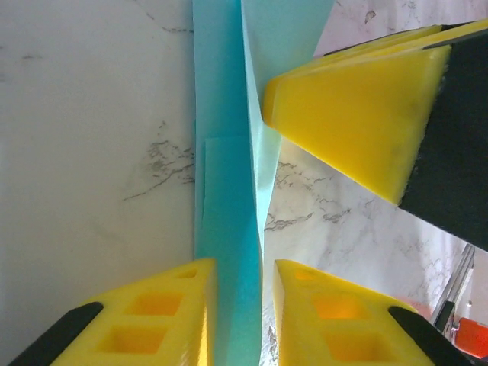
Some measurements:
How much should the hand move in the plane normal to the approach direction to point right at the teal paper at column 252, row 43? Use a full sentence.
The in-plane displacement from the gripper axis to the teal paper at column 252, row 43 amounts to 1 mm right and 64 mm up.
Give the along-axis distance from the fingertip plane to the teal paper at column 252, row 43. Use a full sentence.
The gripper's remaining advance to be level with the teal paper at column 252, row 43 is 36 mm.
